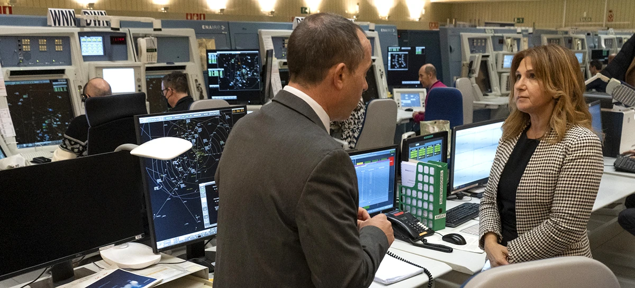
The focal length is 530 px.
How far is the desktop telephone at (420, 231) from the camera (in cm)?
240.8
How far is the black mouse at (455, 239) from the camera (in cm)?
235.4
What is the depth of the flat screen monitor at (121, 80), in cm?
508.6
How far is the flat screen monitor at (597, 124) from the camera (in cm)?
382.2
